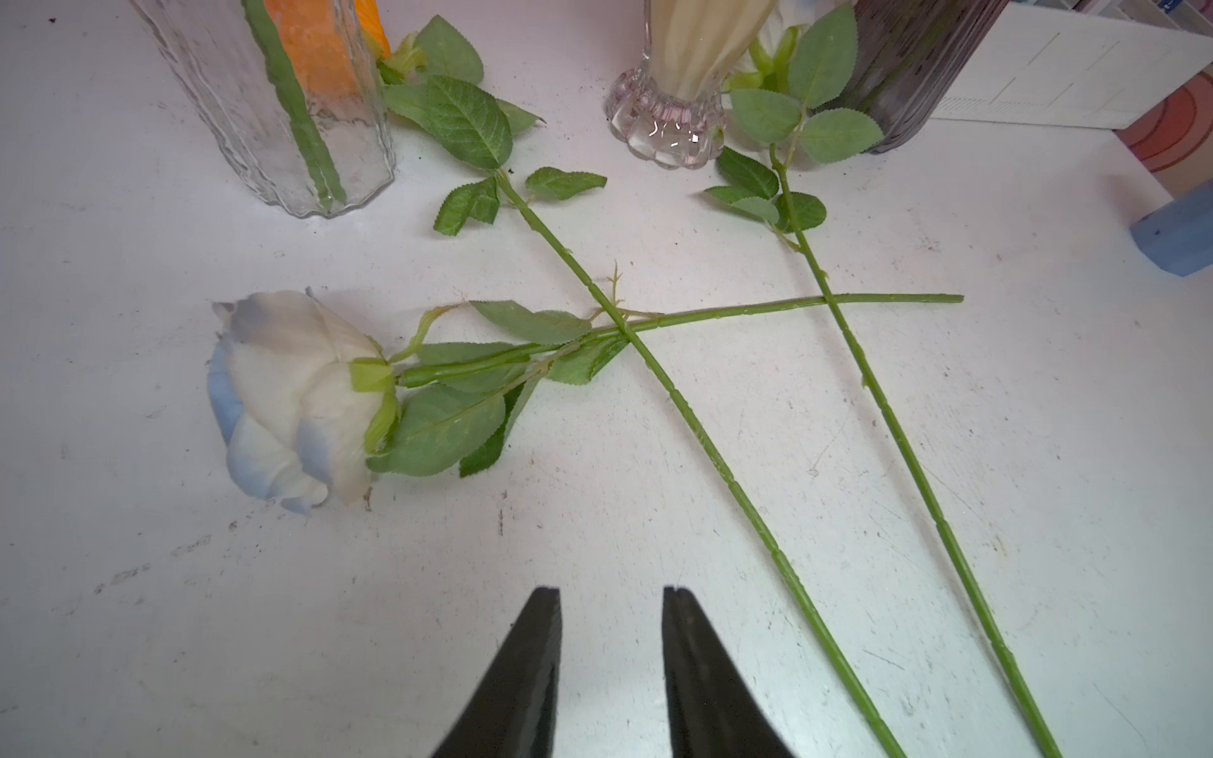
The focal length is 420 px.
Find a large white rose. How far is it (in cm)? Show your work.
Pixel: (292, 414)
Opposite edges: (285, 291), (307, 512)
Size in pixels = √((307 − 285)² + (512 − 291)²) = 222 px
Physical size ≈ 7.7 cm
Depth = focal length × physical size ÷ size in pixels = 420 × 7.7 ÷ 222 = 14.6 cm
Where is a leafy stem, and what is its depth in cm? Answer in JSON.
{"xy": [970, 588], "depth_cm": 21.2}
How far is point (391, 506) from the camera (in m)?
0.176
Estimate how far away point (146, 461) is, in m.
0.164
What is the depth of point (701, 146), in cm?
29.3
